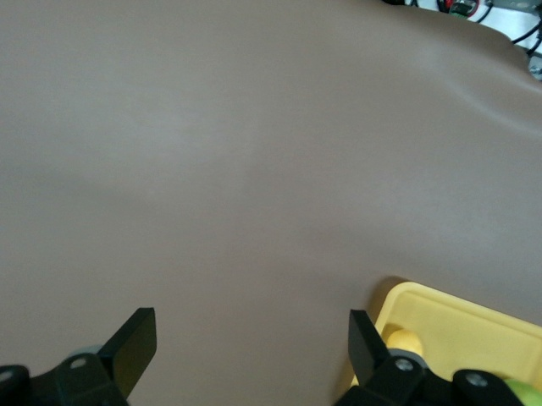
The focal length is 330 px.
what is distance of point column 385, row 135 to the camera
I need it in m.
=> Its depth is about 0.525 m.
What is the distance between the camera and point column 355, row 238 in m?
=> It's 0.539 m away.
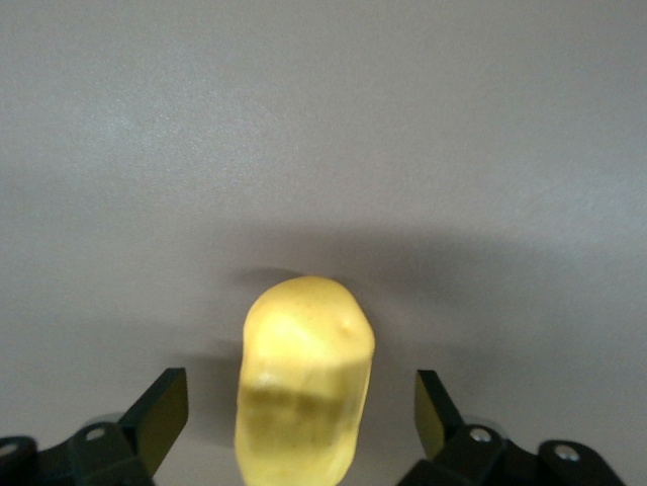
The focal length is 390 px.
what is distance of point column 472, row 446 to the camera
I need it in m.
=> Its depth is about 0.101 m.
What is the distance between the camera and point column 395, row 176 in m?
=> It's 0.174 m away.
